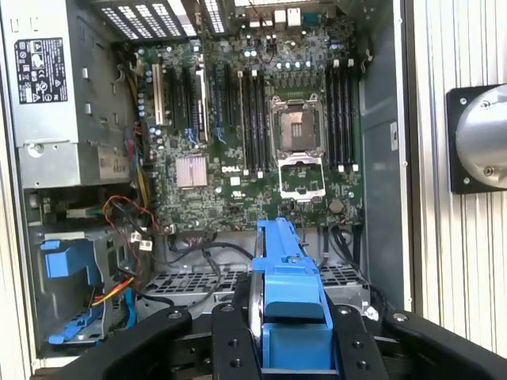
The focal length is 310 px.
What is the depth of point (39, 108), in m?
0.315
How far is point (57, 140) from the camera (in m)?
0.316
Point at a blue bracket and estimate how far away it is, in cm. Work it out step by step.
Pixel: (295, 296)
Endpoints: (264, 297), (323, 291)
Size in pixels = √((323 - 264)² + (297 - 291)²) = 59 px
True size ≈ 1.9 cm
Distance from the camera = focal length · true size / size in pixels = 310 · 1.9 / 59 = 10.0 cm
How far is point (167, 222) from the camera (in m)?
0.469
